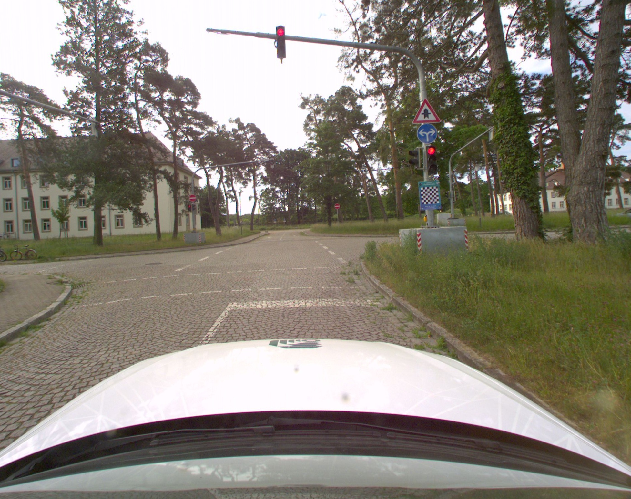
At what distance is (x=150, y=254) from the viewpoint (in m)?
20.3

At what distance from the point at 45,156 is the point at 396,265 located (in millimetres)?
46625

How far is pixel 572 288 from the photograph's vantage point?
4918mm

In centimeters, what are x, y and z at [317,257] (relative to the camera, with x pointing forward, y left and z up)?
(1323, -2, -31)

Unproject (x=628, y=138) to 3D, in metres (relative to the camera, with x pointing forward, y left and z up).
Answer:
(68.77, -64.57, 23.00)

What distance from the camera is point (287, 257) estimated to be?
541 inches

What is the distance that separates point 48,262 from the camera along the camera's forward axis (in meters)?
17.3

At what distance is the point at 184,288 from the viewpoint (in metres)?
7.91

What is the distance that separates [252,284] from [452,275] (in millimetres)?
4502

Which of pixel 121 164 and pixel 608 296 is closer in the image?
pixel 608 296

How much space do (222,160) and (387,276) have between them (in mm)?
25210

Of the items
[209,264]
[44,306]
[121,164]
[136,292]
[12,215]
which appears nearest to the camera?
[44,306]

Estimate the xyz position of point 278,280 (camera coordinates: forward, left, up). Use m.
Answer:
(8.32, 1.01, -0.79)

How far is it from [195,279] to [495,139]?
10.4 m

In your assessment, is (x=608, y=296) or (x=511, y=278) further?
(x=511, y=278)

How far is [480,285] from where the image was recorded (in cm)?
515

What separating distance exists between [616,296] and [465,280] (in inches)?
71.2

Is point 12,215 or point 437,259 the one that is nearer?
point 437,259

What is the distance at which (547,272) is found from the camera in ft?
19.0

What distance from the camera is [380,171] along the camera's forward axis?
30.9 m

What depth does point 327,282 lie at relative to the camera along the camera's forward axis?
25.9ft

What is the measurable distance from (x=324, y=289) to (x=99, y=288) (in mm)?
6882

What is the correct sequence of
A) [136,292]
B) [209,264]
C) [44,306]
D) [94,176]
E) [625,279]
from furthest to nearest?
[94,176] → [209,264] → [136,292] → [44,306] → [625,279]
